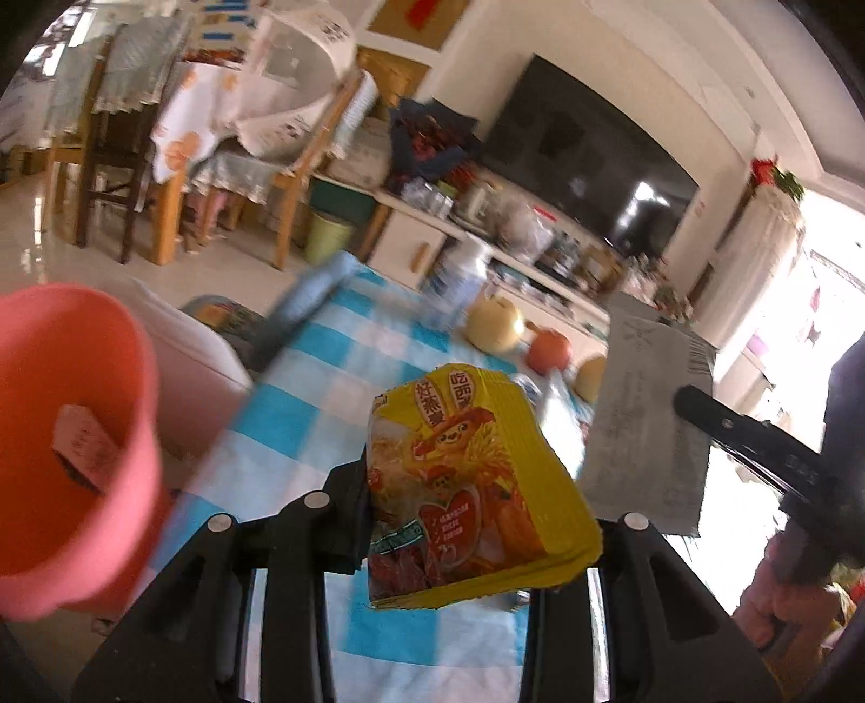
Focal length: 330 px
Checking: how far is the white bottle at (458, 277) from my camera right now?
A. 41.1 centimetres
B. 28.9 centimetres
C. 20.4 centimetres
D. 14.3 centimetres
A
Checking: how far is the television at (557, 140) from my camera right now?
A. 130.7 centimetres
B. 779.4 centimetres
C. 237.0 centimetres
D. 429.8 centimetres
A
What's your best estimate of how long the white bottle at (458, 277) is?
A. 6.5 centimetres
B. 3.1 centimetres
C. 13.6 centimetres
C
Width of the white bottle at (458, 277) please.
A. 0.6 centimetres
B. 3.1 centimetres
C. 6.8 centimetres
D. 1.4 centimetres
C
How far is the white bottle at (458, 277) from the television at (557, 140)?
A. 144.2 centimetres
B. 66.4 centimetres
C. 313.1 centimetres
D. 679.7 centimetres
A
